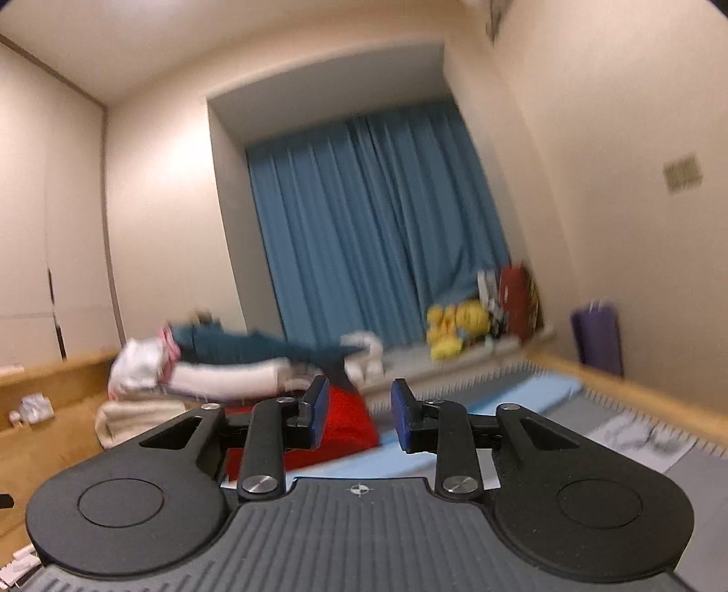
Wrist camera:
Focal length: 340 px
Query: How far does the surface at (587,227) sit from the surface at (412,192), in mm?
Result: 1265 mm
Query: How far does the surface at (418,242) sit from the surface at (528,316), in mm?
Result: 985 mm
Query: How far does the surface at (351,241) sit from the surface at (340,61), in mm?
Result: 1194 mm
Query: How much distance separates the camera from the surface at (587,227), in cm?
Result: 131.4 cm
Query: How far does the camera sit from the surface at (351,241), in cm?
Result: 227.5 cm
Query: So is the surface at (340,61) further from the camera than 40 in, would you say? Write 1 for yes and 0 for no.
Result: 1
